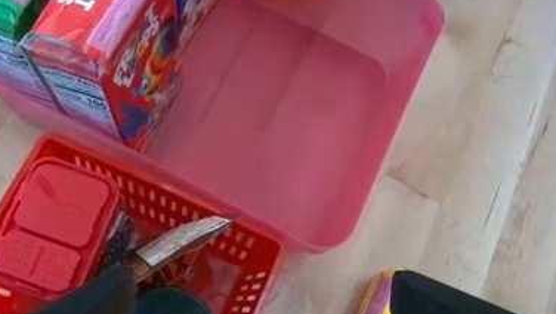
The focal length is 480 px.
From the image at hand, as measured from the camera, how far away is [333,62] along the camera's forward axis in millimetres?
376

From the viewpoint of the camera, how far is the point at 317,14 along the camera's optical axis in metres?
0.375

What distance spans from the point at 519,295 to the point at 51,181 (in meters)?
0.305

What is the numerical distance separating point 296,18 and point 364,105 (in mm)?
86

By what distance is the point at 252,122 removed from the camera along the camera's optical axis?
0.346m

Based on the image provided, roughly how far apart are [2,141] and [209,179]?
14.4 cm

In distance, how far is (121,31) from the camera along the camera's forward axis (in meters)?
0.215

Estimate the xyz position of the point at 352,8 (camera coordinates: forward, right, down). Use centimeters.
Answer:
(35.7, 5.1, -10.4)

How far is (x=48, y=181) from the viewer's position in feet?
0.724

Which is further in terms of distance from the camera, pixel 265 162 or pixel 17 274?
pixel 265 162

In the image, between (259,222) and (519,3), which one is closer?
(259,222)

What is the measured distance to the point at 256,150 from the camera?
339 mm

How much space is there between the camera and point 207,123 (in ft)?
1.113

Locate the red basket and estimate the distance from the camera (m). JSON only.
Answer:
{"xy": [232, 252], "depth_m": 0.294}

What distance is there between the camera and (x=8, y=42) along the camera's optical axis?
221 mm

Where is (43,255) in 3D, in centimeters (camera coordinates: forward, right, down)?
(20.8, -10.9, 4.5)

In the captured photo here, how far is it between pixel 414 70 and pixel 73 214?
222mm

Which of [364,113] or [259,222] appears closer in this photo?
[259,222]
